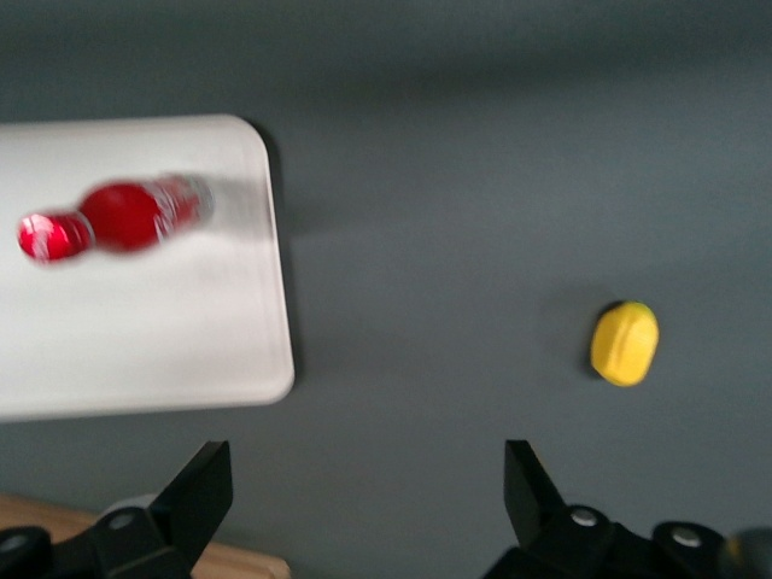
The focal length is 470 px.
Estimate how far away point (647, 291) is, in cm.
45.2
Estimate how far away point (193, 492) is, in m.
0.114
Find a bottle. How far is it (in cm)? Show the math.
Location: (122, 216)
Endpoints: (111, 182), (119, 252)
Apparent span = √((119 − 111)² + (252 − 182)²) = 70 px
True span ≈ 4.2 cm
Depth = focal length × true span ÷ apparent span = 470 × 4.2 ÷ 70 = 28.2 cm
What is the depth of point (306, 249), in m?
0.425
